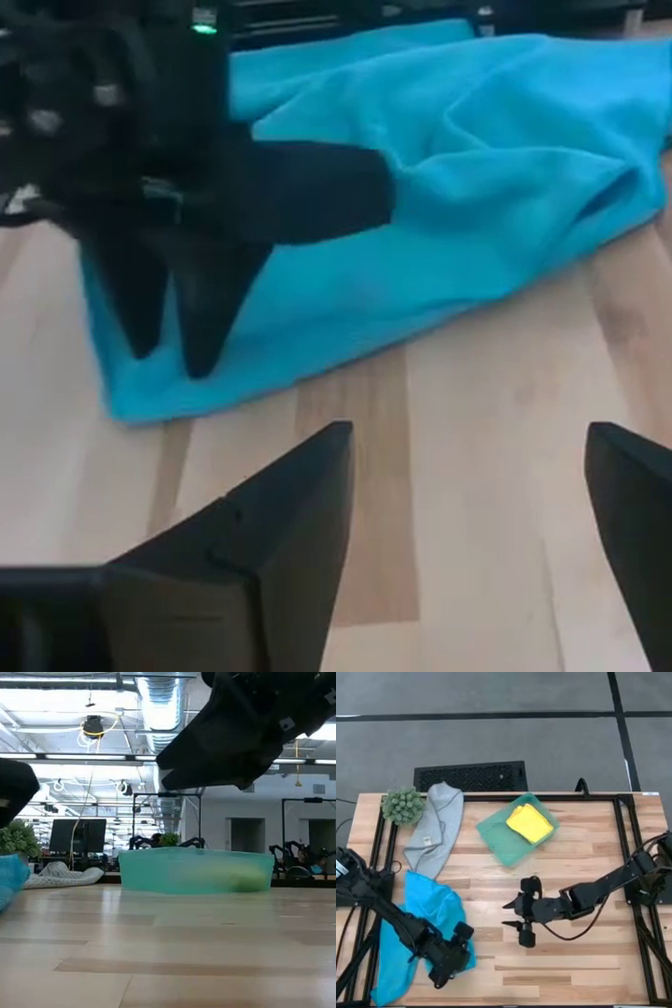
Sideways and up-down adjustment to point the claw at the blue towel located at (430, 169)?
(A) left by 0.3 cm and down by 3.1 cm
(B) left by 0.3 cm and up by 3.1 cm
Answer: (B)
how far in front of the tool tip is the blue towel located at (430, 169), along the approach
(A) 30.1 cm
(B) 19.3 cm
Answer: (B)
